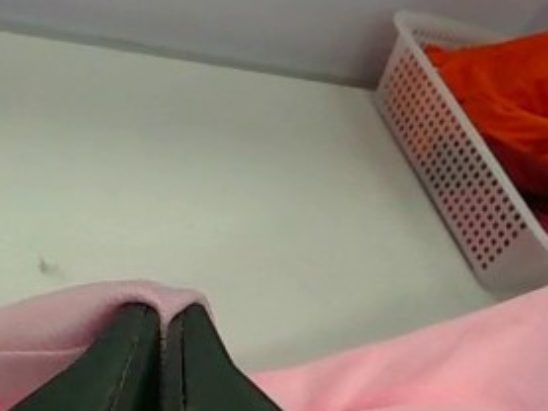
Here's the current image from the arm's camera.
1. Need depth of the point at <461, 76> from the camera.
0.857 meters from the camera.
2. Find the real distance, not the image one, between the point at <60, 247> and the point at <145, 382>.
Just about 0.477 meters.
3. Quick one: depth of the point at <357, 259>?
Around 0.733 meters.
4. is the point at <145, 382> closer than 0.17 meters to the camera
yep
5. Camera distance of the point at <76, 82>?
It's about 0.687 meters away.
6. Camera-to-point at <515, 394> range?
Estimated at 0.428 meters.
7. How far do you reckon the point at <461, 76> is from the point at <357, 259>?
I get 0.258 meters.
